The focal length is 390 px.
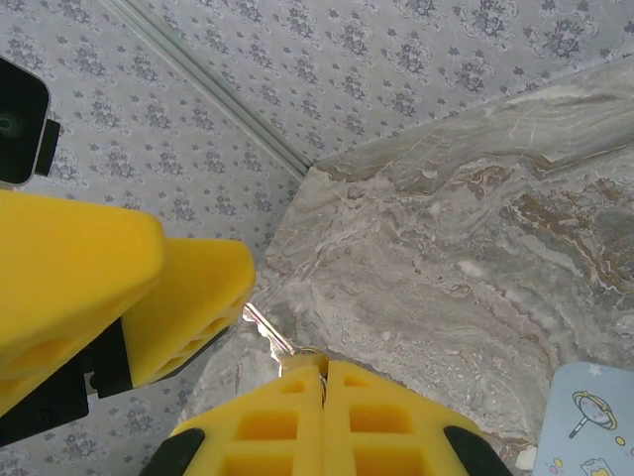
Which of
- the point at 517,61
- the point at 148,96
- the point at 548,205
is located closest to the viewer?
the point at 548,205

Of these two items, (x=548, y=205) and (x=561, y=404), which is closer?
(x=561, y=404)

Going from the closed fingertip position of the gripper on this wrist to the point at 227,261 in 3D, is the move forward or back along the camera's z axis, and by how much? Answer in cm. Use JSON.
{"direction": "forward", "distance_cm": 3.6}

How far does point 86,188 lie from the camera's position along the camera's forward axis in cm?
62.3

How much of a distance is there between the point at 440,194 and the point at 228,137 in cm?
47.4

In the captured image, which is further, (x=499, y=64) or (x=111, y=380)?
(x=499, y=64)

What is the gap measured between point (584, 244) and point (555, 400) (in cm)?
17.2

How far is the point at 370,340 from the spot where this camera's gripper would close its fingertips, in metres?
0.356

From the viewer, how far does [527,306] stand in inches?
13.04

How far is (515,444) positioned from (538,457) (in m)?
0.088

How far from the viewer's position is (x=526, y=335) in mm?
318

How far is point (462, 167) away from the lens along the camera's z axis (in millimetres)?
494

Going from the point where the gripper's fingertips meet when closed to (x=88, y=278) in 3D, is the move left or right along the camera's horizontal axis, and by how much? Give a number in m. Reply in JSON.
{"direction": "left", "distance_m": 0.045}

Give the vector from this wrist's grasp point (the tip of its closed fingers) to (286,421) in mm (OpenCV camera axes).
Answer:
(-7, -1, -21)

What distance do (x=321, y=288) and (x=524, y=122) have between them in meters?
0.335

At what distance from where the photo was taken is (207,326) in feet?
0.446

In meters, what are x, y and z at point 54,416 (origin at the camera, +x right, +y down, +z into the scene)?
(-0.087, 0.059, 0.126)

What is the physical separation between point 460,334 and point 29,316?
355 millimetres

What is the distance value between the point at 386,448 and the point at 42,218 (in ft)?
0.241

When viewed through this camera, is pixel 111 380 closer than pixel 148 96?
Yes

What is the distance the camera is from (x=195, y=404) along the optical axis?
613 mm

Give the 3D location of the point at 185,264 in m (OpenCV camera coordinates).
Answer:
(-0.045, 0.009, 0.132)

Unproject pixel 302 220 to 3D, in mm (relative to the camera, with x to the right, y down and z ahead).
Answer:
(-29, -33, 717)

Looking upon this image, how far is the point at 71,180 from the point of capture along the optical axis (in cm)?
61.0

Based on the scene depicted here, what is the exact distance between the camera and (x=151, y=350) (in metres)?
0.134

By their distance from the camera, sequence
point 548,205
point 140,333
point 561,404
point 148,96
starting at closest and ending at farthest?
point 140,333
point 561,404
point 548,205
point 148,96

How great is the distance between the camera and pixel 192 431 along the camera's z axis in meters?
0.064
